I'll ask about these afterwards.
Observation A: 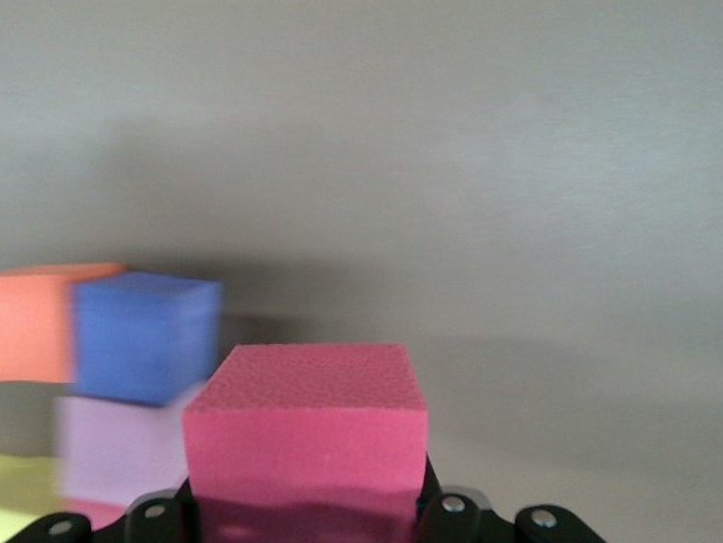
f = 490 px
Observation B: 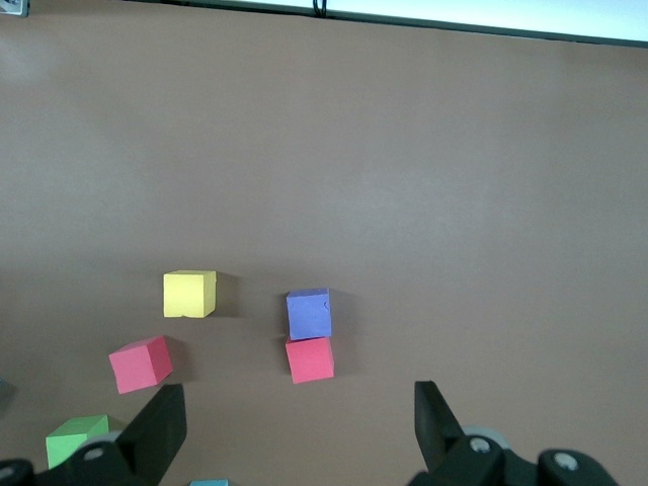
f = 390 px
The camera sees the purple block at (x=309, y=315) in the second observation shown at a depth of 0.557 m.
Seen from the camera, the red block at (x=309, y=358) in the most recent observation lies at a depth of 0.556 m.
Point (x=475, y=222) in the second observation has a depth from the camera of 0.603 m.
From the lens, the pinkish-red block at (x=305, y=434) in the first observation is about 0.121 m away.
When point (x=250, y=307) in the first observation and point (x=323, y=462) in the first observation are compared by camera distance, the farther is point (x=250, y=307) in the first observation.
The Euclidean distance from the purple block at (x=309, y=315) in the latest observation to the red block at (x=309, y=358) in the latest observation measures 0.062 m.
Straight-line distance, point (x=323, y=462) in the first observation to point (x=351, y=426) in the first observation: 0.012 m.
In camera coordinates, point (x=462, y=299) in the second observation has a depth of 0.606 m.
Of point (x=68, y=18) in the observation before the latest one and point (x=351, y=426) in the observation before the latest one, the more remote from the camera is point (x=68, y=18) in the observation before the latest one.
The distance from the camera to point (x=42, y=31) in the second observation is 0.614 m.
